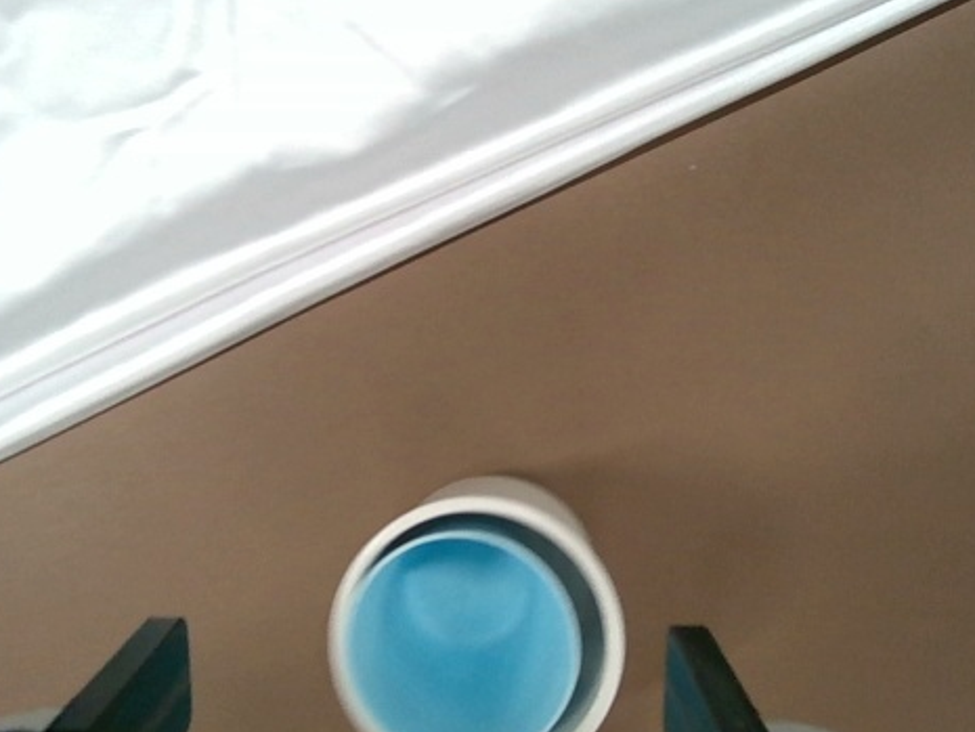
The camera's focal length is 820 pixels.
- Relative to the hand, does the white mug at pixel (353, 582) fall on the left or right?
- Left for the white mug at pixel (353, 582).
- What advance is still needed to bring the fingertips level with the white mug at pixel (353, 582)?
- Roughly 10.0 cm ahead of the tips.
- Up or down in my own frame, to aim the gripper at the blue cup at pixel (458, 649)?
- In the gripper frame, pointing straight at the blue cup at pixel (458, 649) requires the gripper to move down.
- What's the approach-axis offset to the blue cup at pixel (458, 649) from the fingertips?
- Approx. 13.7 cm.
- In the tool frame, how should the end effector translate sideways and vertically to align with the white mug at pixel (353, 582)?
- Move the gripper 3.2 cm left and 2.1 cm down.
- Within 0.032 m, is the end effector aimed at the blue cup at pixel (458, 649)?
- no
